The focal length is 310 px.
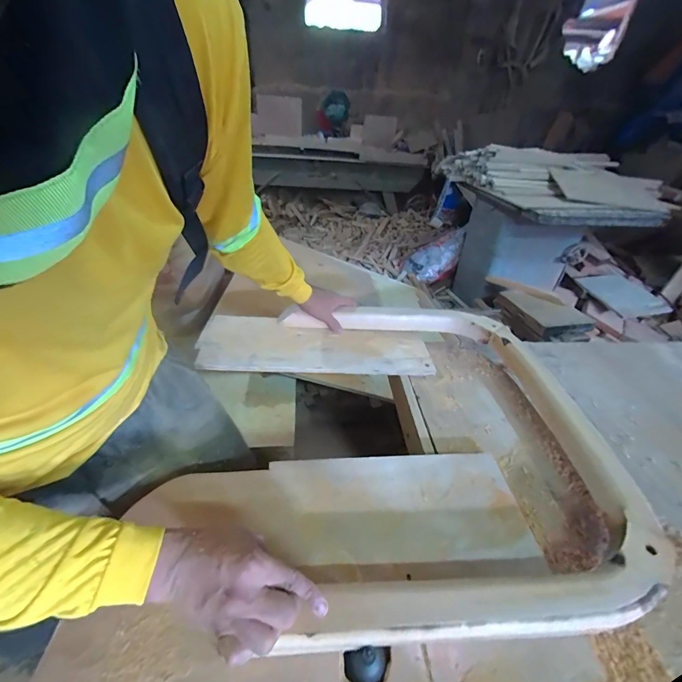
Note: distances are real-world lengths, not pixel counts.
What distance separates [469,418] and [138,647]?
0.54 metres

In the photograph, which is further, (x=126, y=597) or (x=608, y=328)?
(x=608, y=328)

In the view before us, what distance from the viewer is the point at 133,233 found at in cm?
22.4

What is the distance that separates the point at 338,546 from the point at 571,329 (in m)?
1.54

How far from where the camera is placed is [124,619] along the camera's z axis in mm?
328

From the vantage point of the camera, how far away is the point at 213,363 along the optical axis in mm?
612

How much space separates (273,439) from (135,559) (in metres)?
0.56

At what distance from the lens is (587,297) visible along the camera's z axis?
1.95 metres

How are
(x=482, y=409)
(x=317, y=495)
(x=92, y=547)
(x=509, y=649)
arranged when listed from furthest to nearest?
(x=482, y=409) > (x=317, y=495) > (x=509, y=649) > (x=92, y=547)

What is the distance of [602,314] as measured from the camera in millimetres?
1868

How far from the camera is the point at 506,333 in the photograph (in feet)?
2.25

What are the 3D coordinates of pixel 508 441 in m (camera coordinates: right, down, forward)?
(0.289, 0.173, 0.546)

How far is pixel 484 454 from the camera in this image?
509 millimetres

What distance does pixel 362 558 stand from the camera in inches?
15.09

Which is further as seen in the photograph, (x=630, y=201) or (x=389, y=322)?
(x=630, y=201)

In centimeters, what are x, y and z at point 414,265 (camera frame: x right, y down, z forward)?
(51.8, -53.7, 220.6)

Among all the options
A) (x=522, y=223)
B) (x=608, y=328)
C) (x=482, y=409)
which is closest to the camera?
(x=482, y=409)

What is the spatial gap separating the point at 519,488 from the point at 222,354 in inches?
21.96

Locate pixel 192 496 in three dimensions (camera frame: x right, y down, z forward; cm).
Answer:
(-20.2, 21.1, 42.9)

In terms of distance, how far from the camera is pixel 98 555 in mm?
274

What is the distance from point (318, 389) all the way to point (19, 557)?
997 mm

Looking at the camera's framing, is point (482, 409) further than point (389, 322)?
No

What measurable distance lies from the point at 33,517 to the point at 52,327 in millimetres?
188
